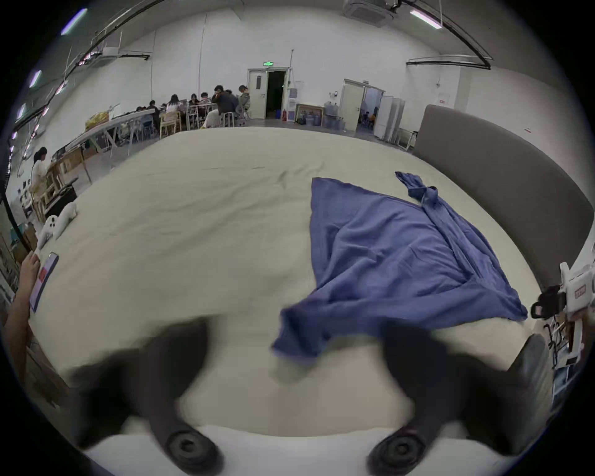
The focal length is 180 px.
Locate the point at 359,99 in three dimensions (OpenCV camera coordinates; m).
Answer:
(2.380, -5.412, 5.166)

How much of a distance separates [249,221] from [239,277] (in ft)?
0.366

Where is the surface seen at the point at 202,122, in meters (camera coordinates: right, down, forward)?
(-2.723, -3.334, 3.860)

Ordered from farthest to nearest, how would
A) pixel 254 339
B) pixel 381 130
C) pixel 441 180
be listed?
pixel 381 130
pixel 441 180
pixel 254 339

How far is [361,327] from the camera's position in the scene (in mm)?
176

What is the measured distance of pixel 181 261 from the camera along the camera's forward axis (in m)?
0.210

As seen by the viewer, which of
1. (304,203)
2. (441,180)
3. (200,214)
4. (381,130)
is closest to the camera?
(200,214)

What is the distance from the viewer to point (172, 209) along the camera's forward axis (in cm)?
29.2

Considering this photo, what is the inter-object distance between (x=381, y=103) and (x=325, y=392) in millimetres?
7915

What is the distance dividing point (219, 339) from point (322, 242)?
19.3 cm

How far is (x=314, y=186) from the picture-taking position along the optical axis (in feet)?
1.307

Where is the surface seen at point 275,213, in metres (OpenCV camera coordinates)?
(-0.039, -0.045, 0.311)

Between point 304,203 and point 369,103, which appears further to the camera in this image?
point 369,103

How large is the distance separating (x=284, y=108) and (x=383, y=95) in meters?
4.067

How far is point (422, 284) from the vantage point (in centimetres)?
21.8

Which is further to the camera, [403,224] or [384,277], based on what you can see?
[403,224]

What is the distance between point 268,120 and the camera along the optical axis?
5.437m

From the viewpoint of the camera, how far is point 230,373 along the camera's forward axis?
0.128 meters

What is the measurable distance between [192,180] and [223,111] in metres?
4.571

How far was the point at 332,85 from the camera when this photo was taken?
481.1 centimetres

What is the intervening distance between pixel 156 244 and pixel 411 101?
29.270ft

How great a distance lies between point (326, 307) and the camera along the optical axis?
0.607 feet
